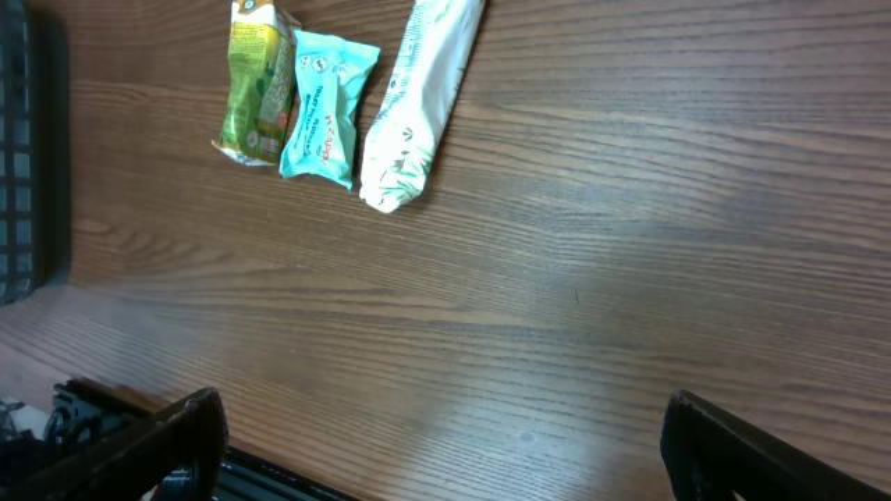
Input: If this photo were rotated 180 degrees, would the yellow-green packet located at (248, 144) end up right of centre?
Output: yes
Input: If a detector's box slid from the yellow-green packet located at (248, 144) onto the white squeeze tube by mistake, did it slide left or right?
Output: right
